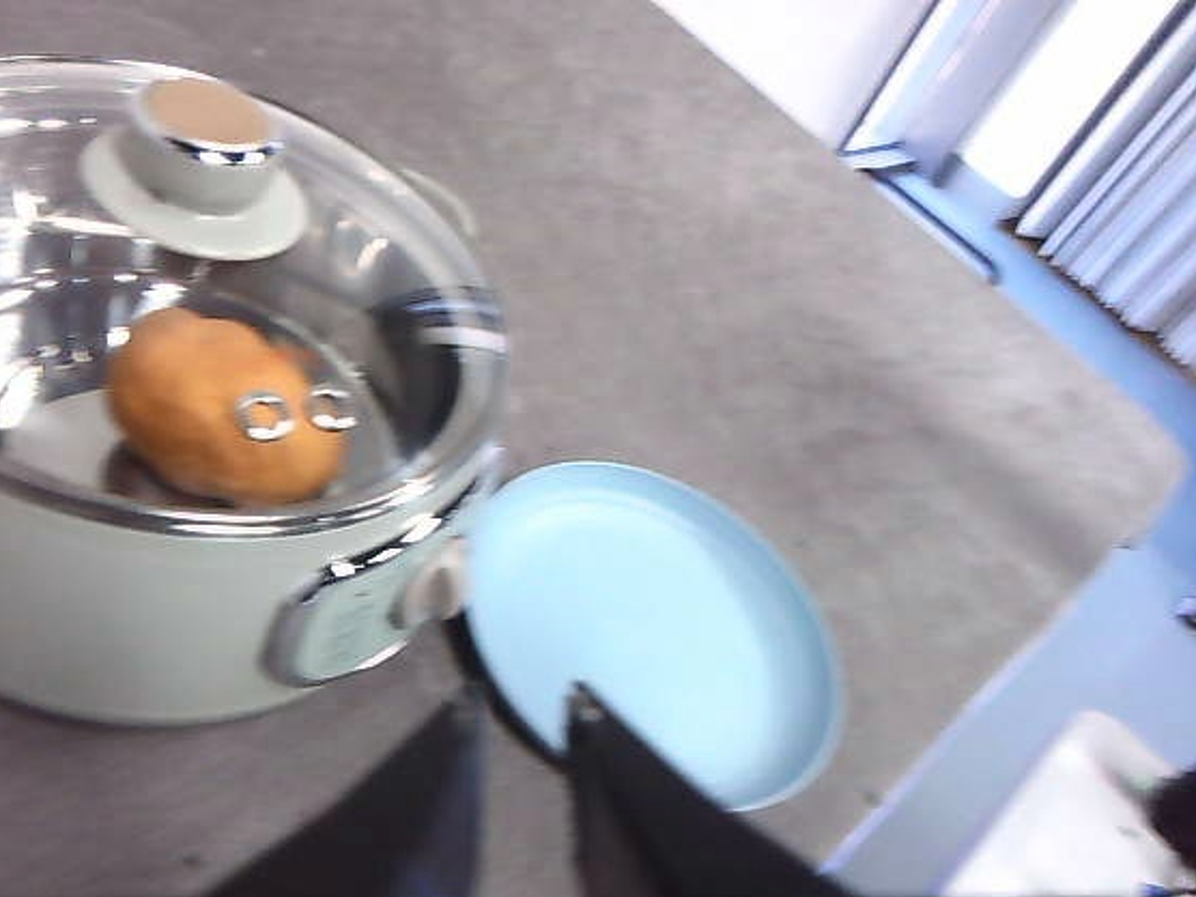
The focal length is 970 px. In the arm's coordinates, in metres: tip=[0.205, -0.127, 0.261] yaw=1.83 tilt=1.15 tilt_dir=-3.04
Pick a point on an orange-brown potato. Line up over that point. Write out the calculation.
Orange-brown potato: pixel (216, 405)
Spot straight below the gripper: below the picture
Gap right in the picture ≈ -0.069 m
Gap up in the picture ≈ 0.204 m
Picture right, in the arm's axes = (cos(yaw), sin(yaw)) = (cos(1.83), sin(1.83)) = (-0.256, 0.967)
Picture up, in the arm's axes = (-sin(yaw), cos(yaw)) = (-0.967, -0.256)
Move = gap right × picture right + gap up × picture up = -0.069 × (-0.256, 0.967) + 0.204 × (-0.967, -0.256) = (-0.180, -0.119) m
Goal = tip + move = (0.205, -0.127) + (-0.180, -0.119) = (0.025, -0.246) m
Distance to move = √((-0.180)² + (-0.119)²) = 0.216 m
Lined up to begin with (within 0.02 m)? 0.216 ≥ 0.02, so no
